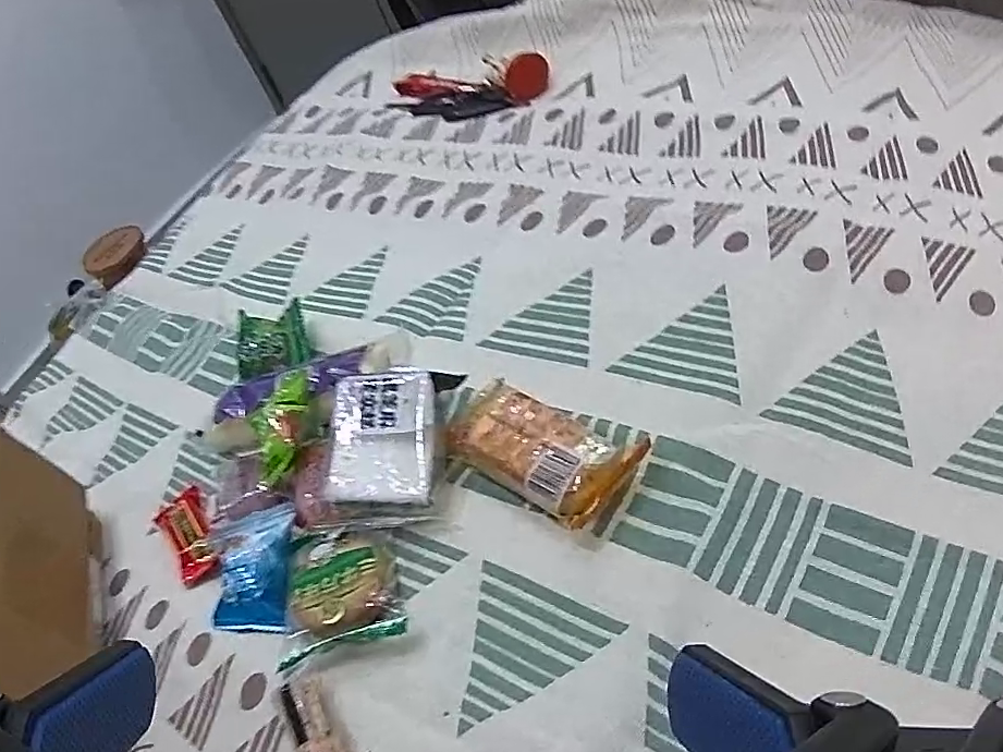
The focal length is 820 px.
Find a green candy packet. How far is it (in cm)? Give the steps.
Location: (266, 346)
Edge pixels: (236, 347), (306, 329)
Size in pixels = √((306 - 236)² + (347 - 329)²) = 72 px
True size ≈ 4.5 cm
Distance = focal length · true size / size in pixels = 820 · 4.5 / 72 = 51.2 cm
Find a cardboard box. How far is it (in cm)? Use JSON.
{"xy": [0, 538], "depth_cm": 36.2}
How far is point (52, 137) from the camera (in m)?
1.417
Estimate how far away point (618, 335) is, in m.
0.395
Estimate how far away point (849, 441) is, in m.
0.305
